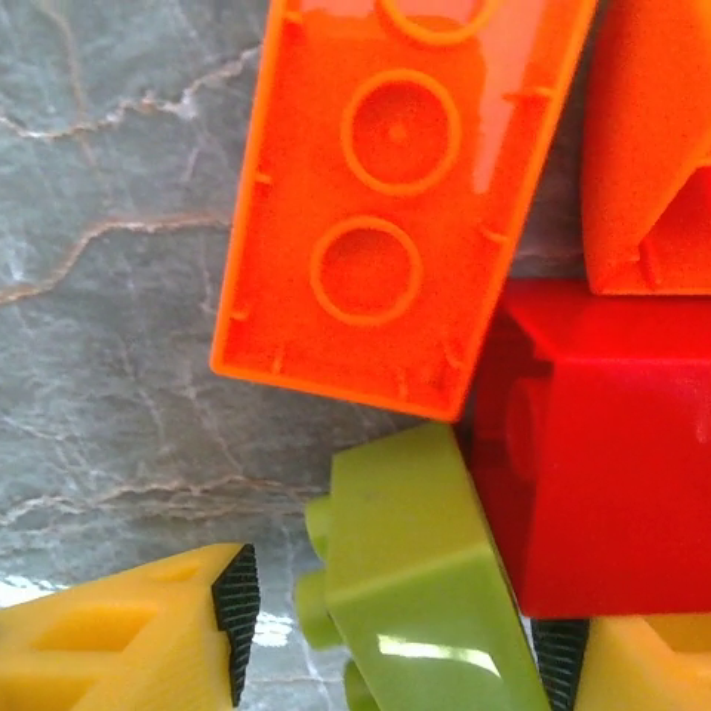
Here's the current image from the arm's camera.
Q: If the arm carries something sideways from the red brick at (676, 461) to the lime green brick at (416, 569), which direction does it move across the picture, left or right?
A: Left.
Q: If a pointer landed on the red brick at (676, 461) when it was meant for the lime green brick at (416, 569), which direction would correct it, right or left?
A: Left.
